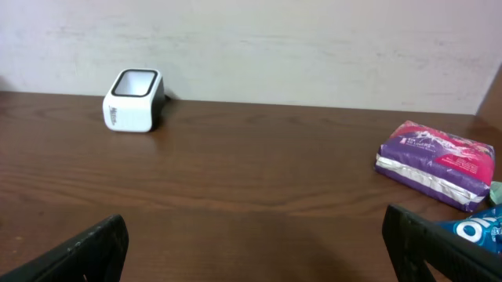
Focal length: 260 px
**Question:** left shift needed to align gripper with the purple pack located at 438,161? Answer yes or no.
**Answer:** no

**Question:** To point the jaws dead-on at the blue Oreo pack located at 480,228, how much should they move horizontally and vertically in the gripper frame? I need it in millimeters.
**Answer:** 246 mm to the right, 126 mm down

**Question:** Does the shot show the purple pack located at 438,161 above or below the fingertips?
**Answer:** above

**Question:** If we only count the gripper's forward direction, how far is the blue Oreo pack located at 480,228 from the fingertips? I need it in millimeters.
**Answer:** ~135 mm

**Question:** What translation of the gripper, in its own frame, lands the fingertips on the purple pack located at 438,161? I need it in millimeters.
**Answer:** 253 mm to the right, 96 mm down, 227 mm forward

